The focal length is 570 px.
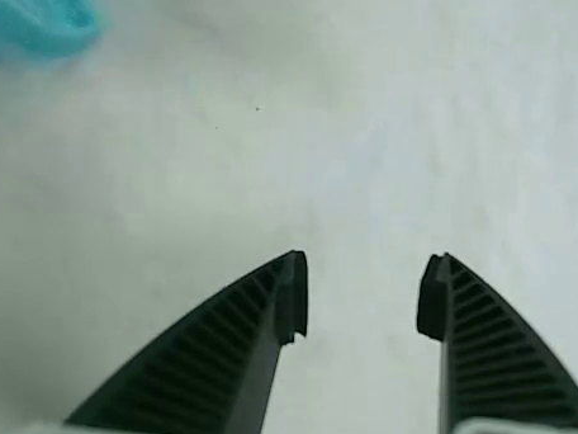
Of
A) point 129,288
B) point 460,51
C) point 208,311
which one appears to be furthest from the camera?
point 129,288

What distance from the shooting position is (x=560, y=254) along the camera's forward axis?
0.192m

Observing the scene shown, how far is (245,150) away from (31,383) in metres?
0.144

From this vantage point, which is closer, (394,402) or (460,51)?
(460,51)

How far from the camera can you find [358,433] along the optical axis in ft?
0.807

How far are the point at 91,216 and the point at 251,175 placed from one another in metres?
0.059

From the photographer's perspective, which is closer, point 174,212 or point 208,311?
point 208,311

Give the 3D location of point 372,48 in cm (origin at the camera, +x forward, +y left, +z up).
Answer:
(16.6, -2.5, 5.0)

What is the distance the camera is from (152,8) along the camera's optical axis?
168 mm

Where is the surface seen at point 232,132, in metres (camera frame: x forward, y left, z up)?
(0.184, 0.018, 0.027)

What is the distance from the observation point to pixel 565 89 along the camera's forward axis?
0.541 ft

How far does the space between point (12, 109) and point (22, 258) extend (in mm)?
58

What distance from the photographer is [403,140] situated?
0.179 meters

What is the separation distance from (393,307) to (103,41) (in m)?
0.133

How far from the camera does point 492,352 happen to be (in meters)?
0.096

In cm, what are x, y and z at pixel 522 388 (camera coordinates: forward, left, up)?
(8.7, -3.6, -2.6)

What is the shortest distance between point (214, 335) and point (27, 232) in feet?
0.442

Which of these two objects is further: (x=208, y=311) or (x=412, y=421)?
(x=412, y=421)

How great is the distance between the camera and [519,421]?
8.0cm

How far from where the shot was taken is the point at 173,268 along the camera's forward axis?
0.214 metres

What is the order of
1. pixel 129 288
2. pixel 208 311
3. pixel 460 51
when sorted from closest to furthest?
pixel 208 311 → pixel 460 51 → pixel 129 288

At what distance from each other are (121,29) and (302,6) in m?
0.054

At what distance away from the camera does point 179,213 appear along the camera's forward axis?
0.202 m
